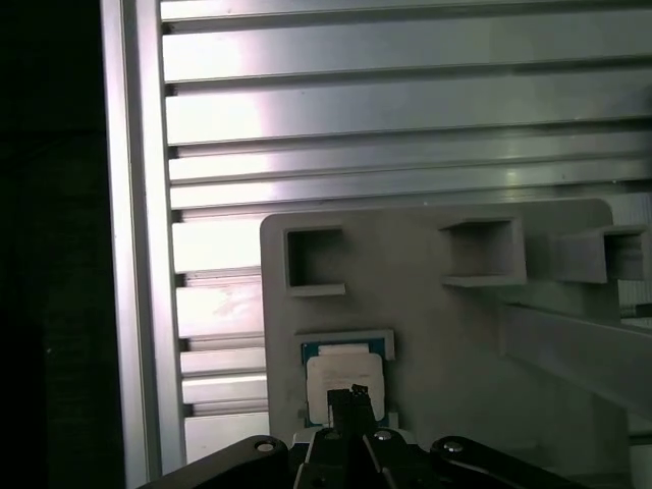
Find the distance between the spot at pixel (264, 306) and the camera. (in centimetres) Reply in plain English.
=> Relative to the camera, the spot at pixel (264, 306) sits at a depth of 24.3 centimetres.
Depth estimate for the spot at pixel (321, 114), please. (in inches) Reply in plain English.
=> The spot at pixel (321, 114) has a depth from the camera of 10.0 inches.
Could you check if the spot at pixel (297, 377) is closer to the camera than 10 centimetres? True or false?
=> False
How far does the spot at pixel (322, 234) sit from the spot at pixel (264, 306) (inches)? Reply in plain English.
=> The spot at pixel (264, 306) and the spot at pixel (322, 234) sit about 2.2 inches from each other.
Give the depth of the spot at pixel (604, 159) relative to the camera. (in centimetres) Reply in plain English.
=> The range from the camera to the spot at pixel (604, 159) is 25.6 centimetres.
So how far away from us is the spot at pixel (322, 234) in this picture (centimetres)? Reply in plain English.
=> In this image, the depth of the spot at pixel (322, 234) is roughly 24.5 centimetres.
